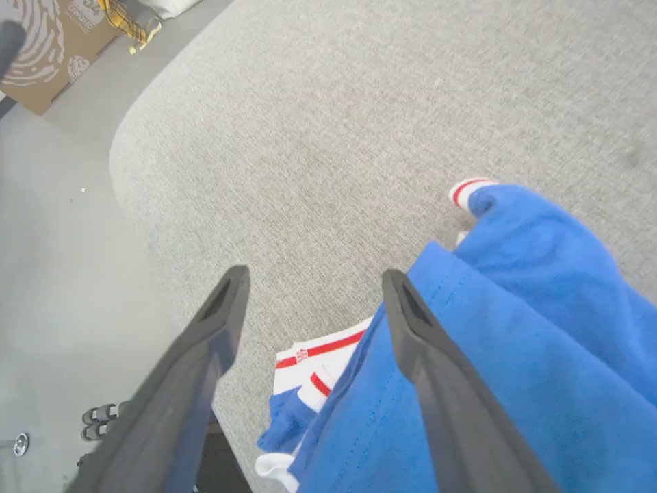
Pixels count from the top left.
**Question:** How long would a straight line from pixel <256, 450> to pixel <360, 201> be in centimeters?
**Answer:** 15.6 cm

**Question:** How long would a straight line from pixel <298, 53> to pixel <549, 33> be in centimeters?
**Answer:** 17.0 cm

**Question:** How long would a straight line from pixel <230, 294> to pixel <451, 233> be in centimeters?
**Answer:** 12.5 cm

